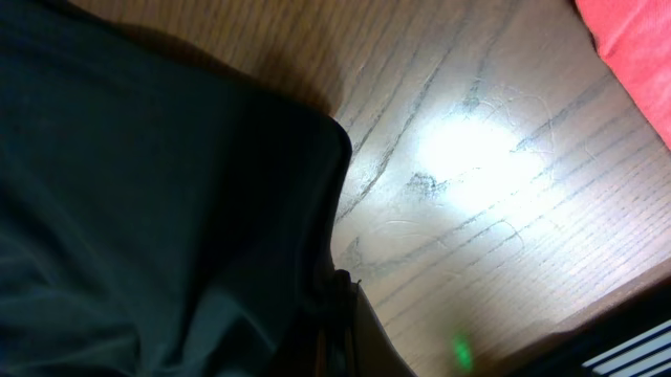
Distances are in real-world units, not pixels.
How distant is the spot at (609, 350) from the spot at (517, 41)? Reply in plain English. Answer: In the real scene, the spot at (517, 41) and the spot at (609, 350) are separated by 24.0 centimetres, point to point.
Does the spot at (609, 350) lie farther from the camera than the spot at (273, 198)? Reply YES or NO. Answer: YES.
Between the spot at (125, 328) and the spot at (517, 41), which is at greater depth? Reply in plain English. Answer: Of the pair the spot at (125, 328) and the spot at (517, 41), the one farther out is the spot at (125, 328).
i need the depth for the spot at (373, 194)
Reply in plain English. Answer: The spot at (373, 194) sits 19.3 centimetres from the camera.
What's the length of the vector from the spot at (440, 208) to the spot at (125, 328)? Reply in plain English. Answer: Going straight from the spot at (440, 208) to the spot at (125, 328) covers 23.7 centimetres.
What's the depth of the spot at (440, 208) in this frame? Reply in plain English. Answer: Measured from the camera, the spot at (440, 208) is 19.9 centimetres away.
